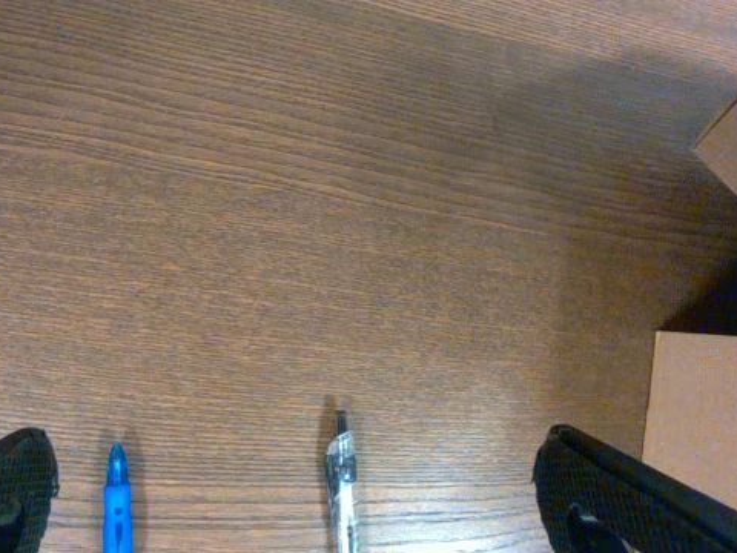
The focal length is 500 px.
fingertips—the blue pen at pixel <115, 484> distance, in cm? 15 cm
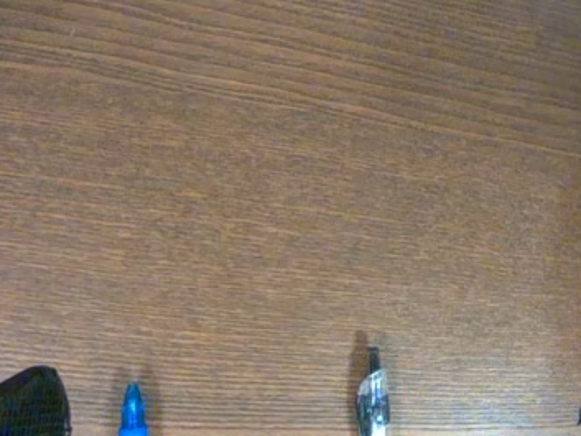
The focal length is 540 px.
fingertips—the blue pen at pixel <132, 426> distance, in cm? 15 cm
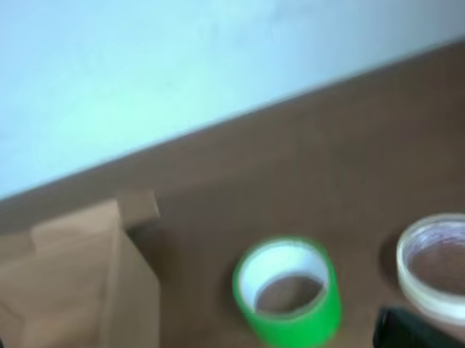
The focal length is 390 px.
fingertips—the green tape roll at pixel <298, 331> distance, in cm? 25 cm
